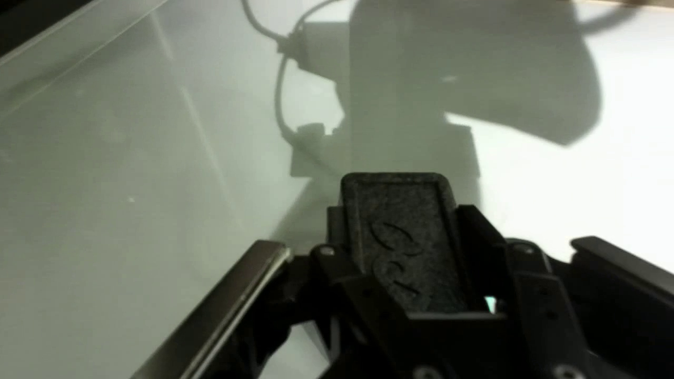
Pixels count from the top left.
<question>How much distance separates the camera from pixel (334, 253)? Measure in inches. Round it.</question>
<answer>I'd say 5 inches.</answer>
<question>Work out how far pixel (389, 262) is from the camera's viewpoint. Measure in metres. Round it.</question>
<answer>Somewhere near 0.14 metres.</answer>
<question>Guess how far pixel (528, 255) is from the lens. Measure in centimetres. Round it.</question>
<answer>That's 12 centimetres.</answer>
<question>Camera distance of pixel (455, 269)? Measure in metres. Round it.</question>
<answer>About 0.14 metres.</answer>
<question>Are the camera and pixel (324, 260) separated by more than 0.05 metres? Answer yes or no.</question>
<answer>Yes</answer>
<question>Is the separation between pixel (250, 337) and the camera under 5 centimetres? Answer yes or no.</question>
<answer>No</answer>
